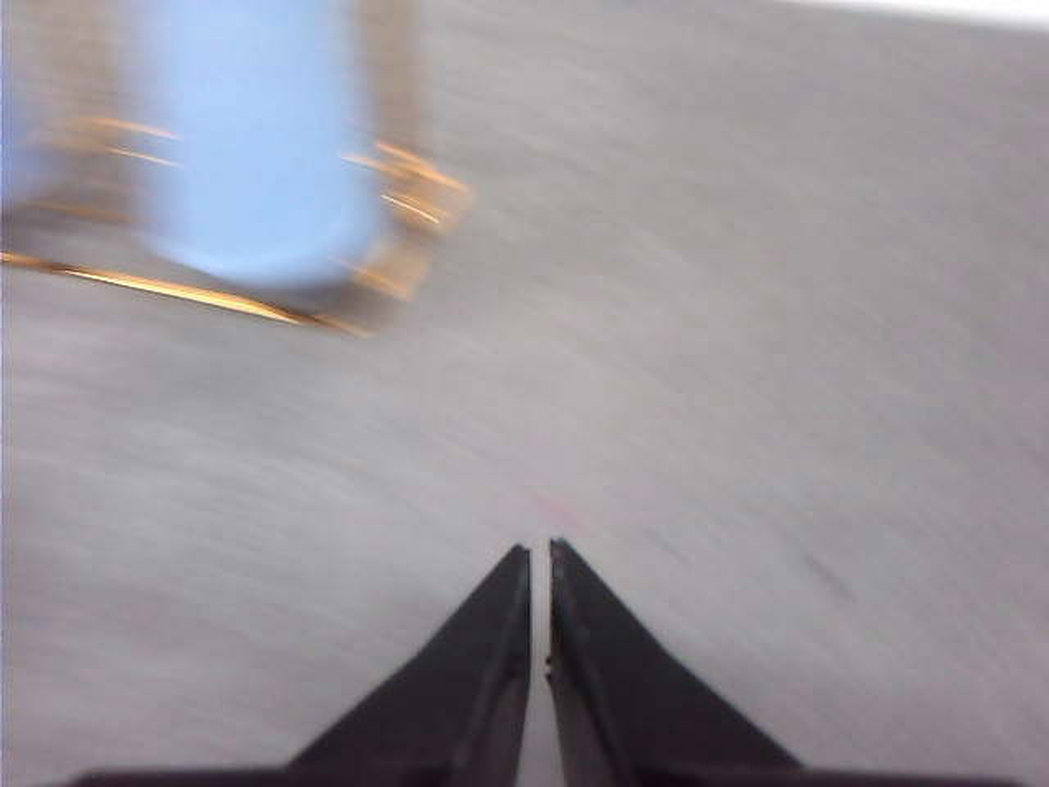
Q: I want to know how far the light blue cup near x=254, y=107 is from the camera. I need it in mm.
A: 245 mm or so.
